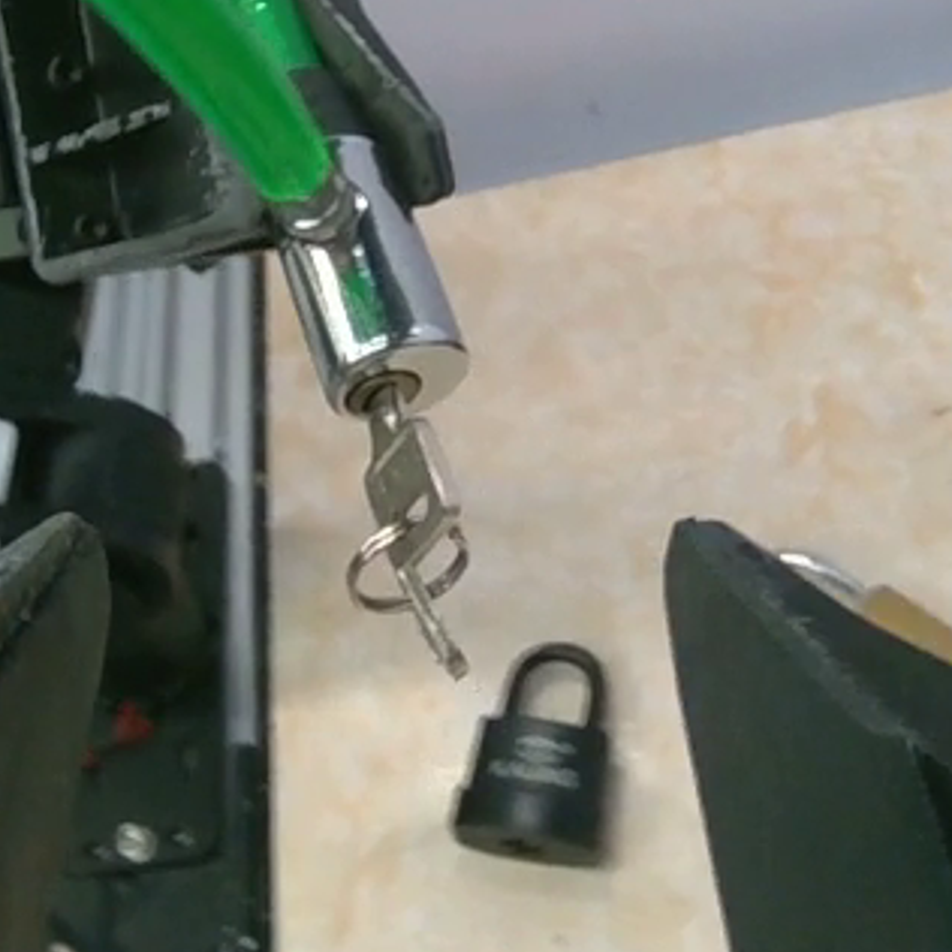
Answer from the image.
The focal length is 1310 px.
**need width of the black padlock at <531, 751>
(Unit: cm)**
Close to 5.2 centimeters.

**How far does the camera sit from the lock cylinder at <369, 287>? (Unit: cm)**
The camera is 18.5 centimeters from the lock cylinder at <369, 287>.

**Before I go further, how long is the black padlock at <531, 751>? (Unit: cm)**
I make the black padlock at <531, 751> about 9.0 centimeters.

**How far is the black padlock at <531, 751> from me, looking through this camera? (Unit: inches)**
It's about 19.7 inches away.

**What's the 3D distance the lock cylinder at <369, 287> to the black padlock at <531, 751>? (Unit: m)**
Around 0.356 meters, point to point.

